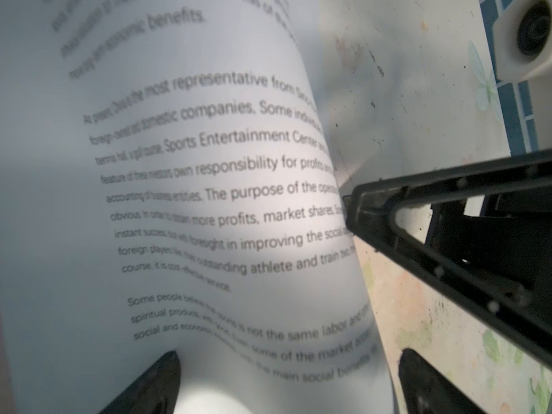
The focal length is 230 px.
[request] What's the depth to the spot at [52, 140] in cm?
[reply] about 8.7 cm
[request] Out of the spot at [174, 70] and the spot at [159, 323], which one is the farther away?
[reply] the spot at [159, 323]
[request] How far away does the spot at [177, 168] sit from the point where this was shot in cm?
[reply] about 7.1 cm
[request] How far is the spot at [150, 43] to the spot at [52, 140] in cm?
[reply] about 5.1 cm
